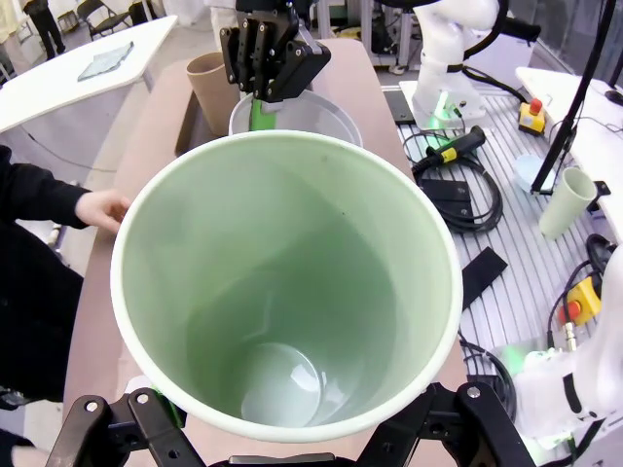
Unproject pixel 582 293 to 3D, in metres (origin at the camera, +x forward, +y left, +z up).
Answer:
(0.518, -0.527, -0.100)

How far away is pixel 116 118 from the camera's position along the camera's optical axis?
230.4 cm

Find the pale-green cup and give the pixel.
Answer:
(283, 293)

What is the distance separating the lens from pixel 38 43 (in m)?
3.759

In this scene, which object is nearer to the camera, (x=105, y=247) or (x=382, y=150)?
(x=105, y=247)

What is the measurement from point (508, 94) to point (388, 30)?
1.588 metres

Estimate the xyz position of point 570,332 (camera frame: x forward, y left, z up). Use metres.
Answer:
(0.484, -0.471, -0.162)

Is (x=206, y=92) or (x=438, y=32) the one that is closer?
(x=206, y=92)

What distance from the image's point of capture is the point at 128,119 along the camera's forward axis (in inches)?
89.05

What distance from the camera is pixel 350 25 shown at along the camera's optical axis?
2.356 metres

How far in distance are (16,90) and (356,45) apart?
1.575 m

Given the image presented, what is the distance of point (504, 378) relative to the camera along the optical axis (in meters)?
0.485

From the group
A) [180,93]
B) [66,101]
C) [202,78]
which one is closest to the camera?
[202,78]

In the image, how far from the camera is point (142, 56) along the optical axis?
1048 mm

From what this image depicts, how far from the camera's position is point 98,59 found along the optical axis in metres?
1.106

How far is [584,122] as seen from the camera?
0.787m

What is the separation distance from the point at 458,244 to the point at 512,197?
0.709 feet

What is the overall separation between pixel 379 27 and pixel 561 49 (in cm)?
224.7
